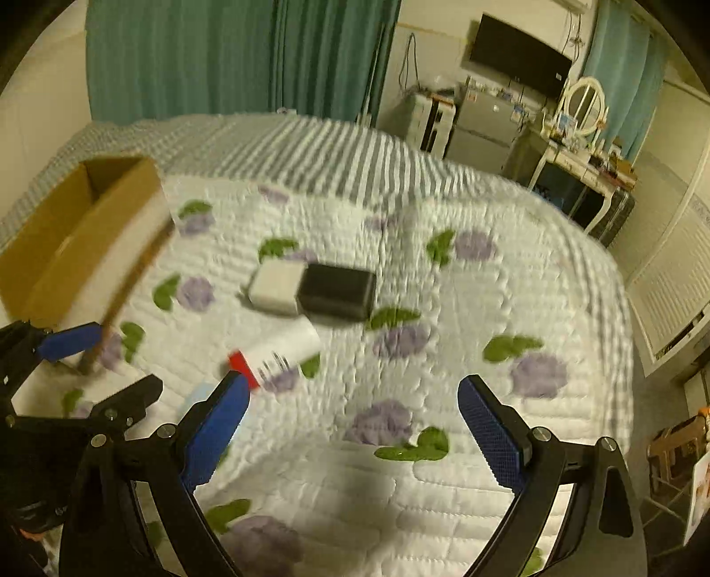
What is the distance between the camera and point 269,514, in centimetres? Point 269,514 sits about 10.6 cm away.
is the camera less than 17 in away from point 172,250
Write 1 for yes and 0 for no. 1
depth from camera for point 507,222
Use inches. Somewhere near 10.2 in.
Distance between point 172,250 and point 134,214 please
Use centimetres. 7.5 cm or so.
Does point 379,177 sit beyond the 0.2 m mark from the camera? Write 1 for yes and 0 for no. 1
